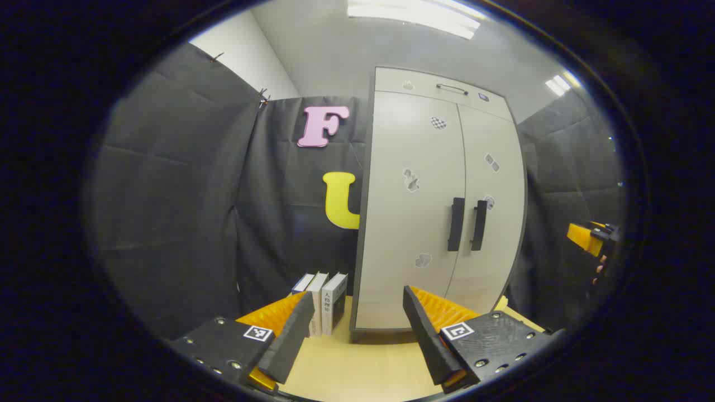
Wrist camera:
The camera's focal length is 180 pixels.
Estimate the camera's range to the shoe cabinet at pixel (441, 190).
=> About 17.3 inches.
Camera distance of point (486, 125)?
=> About 18.0 inches.
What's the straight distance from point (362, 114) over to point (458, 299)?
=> About 51.6 inches.
